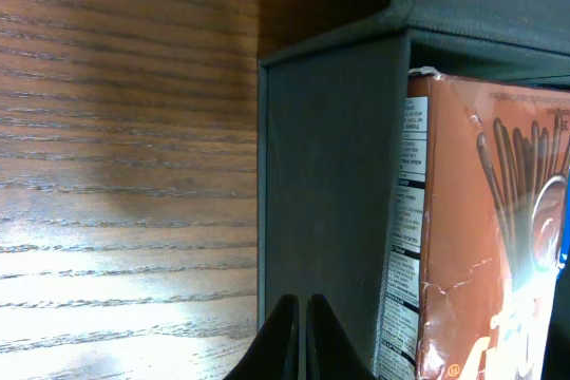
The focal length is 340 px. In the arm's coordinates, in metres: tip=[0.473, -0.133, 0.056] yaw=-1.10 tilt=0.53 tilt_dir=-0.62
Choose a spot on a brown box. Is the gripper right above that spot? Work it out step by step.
Brown box: pixel (464, 312)
Spot straight below the gripper: (230, 237)
Offset right in the picture: about 0.033 m
Offset up in the picture: about 0.007 m (measured in the arm's xy plane; from this camera angle, the point appears below the landing spot)
Picture right, in the arm's axes = (cos(yaw), sin(yaw)) = (cos(-1.10), sin(-1.10)) = (0.454, -0.891)
Picture up, in the arm's axes = (-sin(yaw), cos(yaw)) = (0.891, 0.454)
Move = offset right * picture right + offset up * picture up = 0.033 * (0.454, -0.891) + 0.007 * (0.891, 0.454) = (0.021, -0.026) m
Goal = tip + move = (0.473, -0.133) + (0.021, -0.026) = (0.494, -0.159) m
Length of the move = sqrt(0.021^2 + (-0.026)^2) = 0.033 m
Lined up (within 0.02 m)? 0.033 >= 0.02, so no
